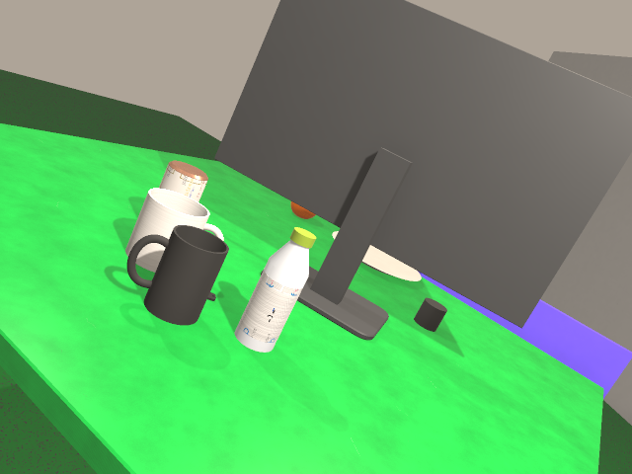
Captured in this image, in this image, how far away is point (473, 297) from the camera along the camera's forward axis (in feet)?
2.908

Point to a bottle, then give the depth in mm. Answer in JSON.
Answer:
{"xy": [276, 293], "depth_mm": 664}

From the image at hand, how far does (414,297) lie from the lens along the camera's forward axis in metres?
1.227

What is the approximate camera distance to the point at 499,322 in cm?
134.8

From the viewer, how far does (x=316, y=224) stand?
145.1 cm

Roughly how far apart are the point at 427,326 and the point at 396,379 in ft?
0.942

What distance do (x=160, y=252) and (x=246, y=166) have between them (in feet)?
0.962

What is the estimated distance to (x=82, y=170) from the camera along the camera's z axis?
101.6cm

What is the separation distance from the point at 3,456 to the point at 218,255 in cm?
105.8

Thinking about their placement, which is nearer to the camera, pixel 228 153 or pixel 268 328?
pixel 268 328

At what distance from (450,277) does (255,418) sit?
45.6cm

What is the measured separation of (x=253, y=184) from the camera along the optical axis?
61.38 inches

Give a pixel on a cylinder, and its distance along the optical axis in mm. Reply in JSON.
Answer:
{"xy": [430, 314], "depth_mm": 1055}

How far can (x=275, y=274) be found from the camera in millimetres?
661

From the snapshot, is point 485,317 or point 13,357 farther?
point 485,317

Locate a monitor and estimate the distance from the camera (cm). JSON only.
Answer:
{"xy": [426, 151], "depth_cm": 88.5}

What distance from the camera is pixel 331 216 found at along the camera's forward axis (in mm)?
948

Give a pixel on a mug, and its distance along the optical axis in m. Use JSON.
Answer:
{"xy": [181, 273], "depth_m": 0.637}

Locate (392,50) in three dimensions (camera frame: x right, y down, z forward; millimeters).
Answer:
(124, -302, 884)

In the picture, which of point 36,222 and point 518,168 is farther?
point 518,168

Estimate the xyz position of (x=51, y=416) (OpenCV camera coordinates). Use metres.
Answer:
(-0.228, 0.155, 0.471)
